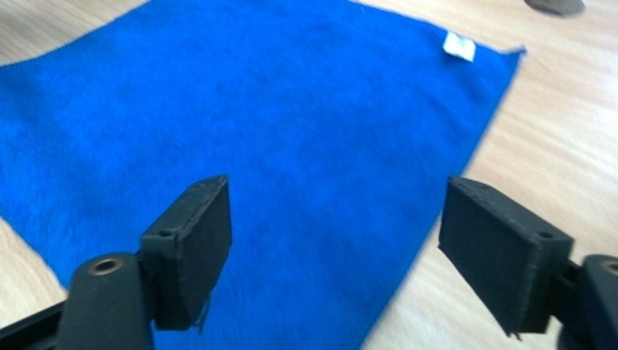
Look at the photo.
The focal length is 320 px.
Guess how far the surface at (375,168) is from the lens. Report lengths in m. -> 0.182 metres
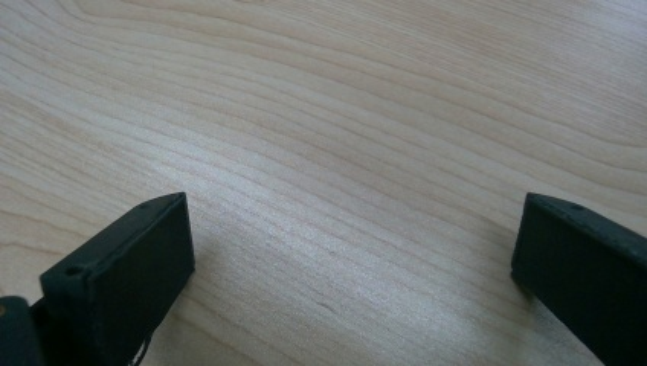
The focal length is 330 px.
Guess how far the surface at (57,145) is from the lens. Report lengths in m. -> 0.116 metres
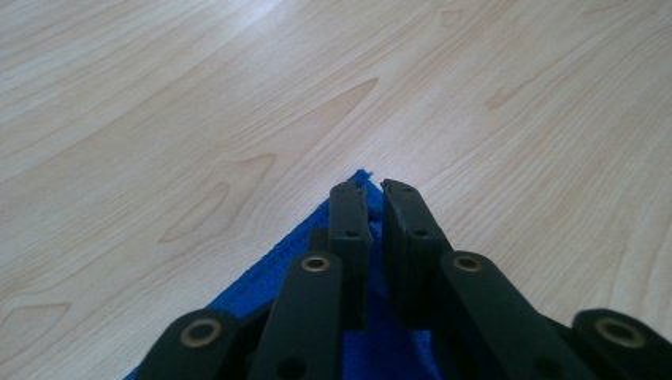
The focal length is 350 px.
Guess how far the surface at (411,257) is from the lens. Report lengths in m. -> 0.076 metres
